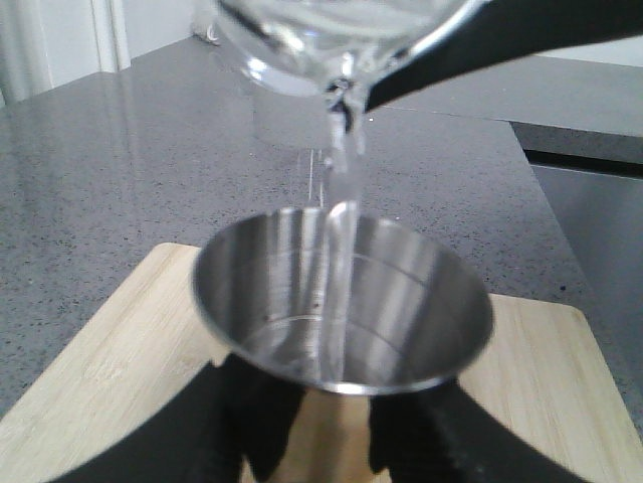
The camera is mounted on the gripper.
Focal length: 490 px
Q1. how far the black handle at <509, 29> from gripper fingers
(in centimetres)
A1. It's 7.9 cm.

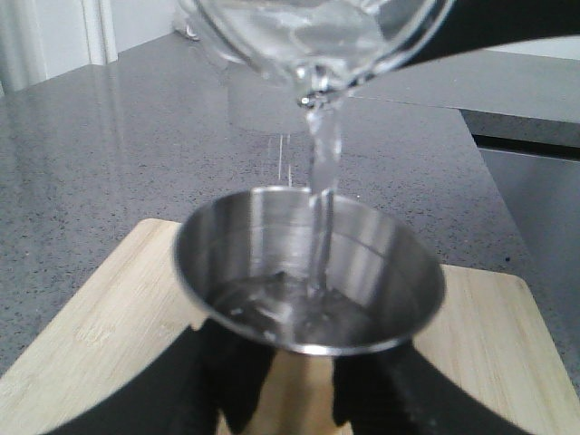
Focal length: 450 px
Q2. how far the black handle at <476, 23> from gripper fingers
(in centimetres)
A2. It's 8.1 cm.

